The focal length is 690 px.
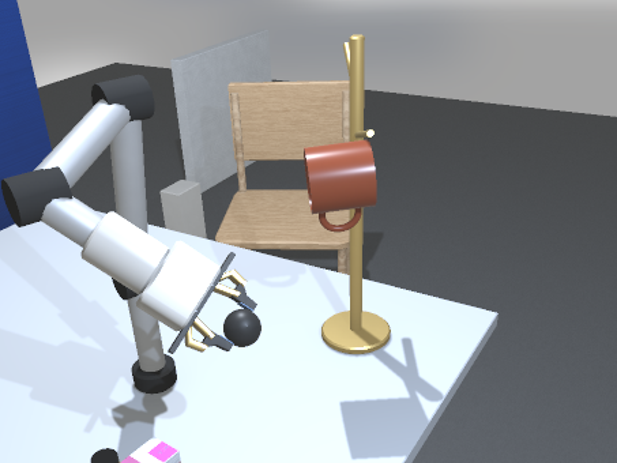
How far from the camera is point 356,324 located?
3.782 ft

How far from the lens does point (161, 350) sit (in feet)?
3.410

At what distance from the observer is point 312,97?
236.0 cm

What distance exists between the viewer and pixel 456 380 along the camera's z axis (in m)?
1.065

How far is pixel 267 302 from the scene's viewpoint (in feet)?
4.183

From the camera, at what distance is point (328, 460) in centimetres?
91.0
